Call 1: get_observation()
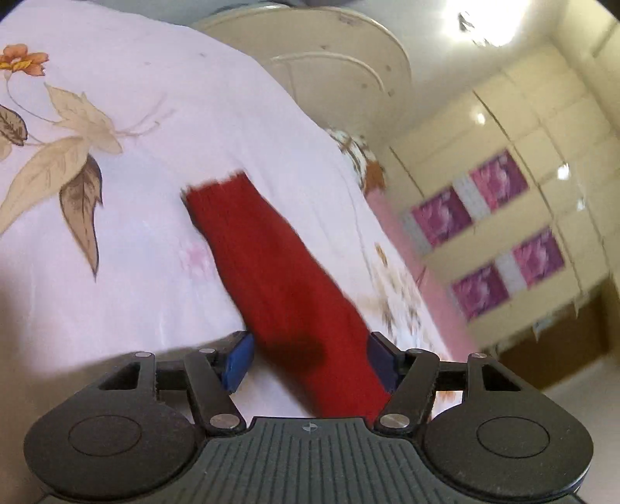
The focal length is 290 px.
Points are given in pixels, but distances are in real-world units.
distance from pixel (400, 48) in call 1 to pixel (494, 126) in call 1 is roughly 5 ft
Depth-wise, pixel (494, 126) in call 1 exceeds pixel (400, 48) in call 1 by 3 ft.
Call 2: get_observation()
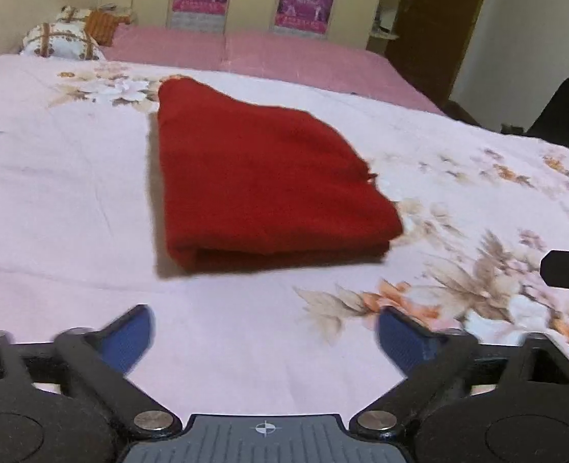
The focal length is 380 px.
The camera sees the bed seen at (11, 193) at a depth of 1 ft.
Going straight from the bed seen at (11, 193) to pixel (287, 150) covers 1 ft.
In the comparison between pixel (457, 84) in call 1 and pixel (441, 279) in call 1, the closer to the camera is pixel (457, 84) in call 1.
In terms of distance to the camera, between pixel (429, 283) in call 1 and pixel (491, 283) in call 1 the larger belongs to pixel (491, 283) in call 1.
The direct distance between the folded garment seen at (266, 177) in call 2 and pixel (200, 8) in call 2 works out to 8 ft.
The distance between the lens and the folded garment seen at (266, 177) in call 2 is 1 ft.
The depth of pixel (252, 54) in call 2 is 5 ft.
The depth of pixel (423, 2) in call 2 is 9 ft.
